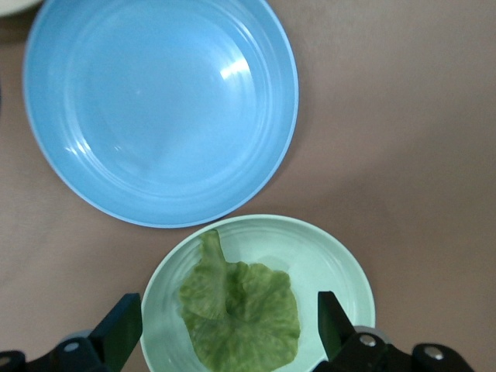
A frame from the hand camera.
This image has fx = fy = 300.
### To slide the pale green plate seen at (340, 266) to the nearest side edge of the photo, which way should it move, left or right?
Right

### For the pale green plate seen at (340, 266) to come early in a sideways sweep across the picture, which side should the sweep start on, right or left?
Right

